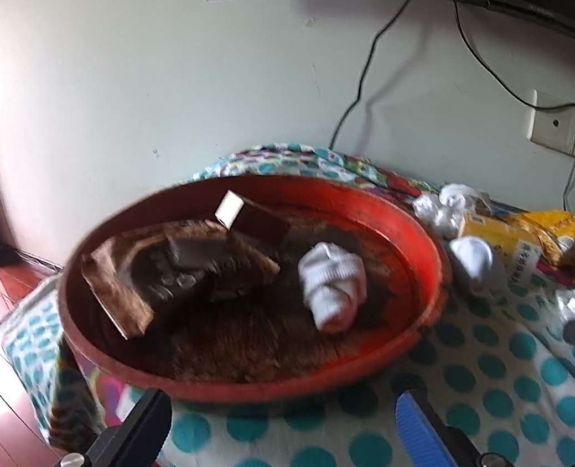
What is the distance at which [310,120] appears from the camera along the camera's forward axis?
59.1 centimetres

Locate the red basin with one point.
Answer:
(433, 269)

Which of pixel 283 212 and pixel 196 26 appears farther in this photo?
pixel 196 26

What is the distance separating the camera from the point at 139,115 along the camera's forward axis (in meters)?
0.734

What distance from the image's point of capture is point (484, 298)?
10.27 inches

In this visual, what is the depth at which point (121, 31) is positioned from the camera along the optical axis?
638 millimetres

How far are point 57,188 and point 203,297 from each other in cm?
109.9

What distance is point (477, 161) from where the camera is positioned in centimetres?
49.7

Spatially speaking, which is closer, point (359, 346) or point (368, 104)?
point (359, 346)

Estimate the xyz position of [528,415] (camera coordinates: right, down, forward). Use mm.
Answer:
(166, 113, 163)

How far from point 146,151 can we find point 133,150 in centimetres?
4.8

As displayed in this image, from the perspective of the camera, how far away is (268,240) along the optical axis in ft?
1.085

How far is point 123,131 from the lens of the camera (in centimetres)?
77.5

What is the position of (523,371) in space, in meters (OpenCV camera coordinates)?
(0.180, 0.095, 0.197)

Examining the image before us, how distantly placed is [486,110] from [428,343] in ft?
1.392

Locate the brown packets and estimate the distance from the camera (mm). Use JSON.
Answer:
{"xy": [134, 274], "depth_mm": 225}

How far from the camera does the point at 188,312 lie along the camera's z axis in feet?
0.836

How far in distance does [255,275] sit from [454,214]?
0.241 m

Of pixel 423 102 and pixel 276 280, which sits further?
pixel 423 102
